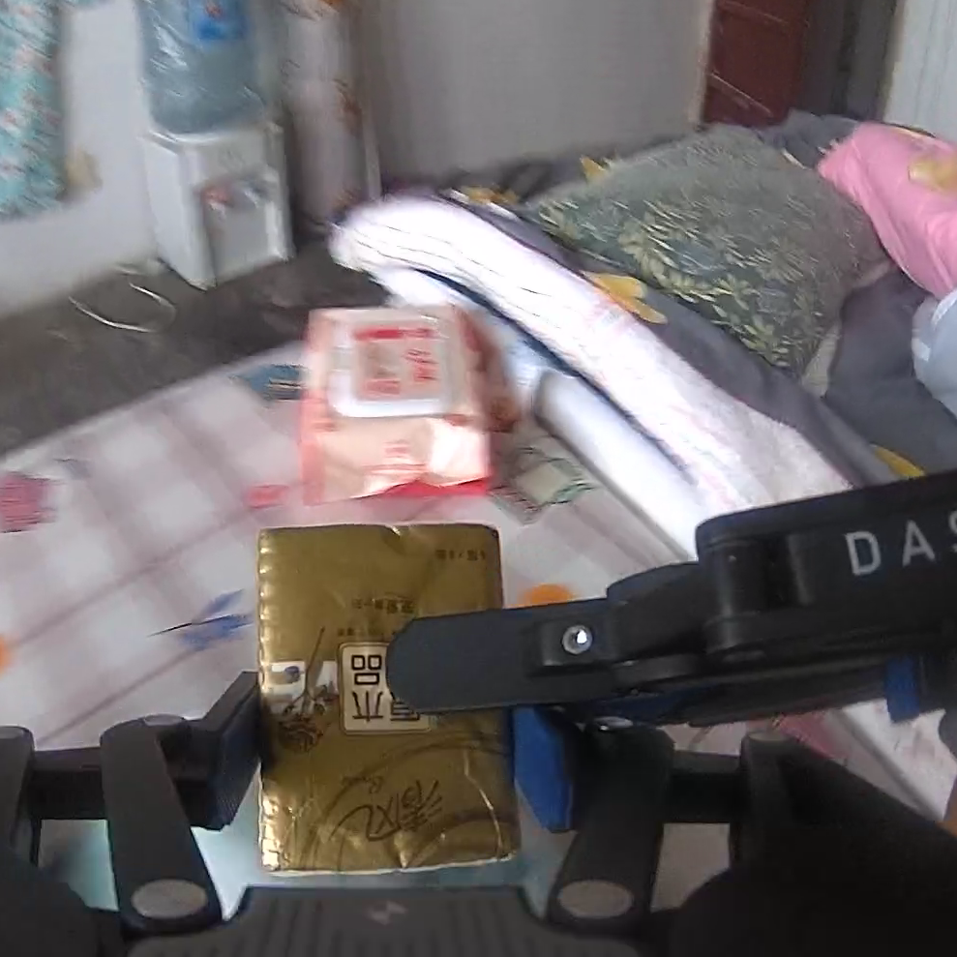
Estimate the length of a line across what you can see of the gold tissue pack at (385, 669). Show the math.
Real span ≈ 6.7 cm
Endpoints: (383, 526), (389, 869)
Span in pixels = √((389 - 383)² + (869 - 526)²) = 343 px
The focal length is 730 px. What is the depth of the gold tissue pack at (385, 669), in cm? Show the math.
Depth = focal length · real span / span in pixels = 730 · 6.7 / 343 = 14.3 cm
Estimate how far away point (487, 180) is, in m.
0.684
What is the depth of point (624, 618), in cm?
9.2
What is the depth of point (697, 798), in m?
0.087
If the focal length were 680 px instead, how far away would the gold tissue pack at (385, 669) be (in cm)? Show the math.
Depth = focal length · real span / span in pixels = 680 · 6.7 / 343 = 13.3 cm
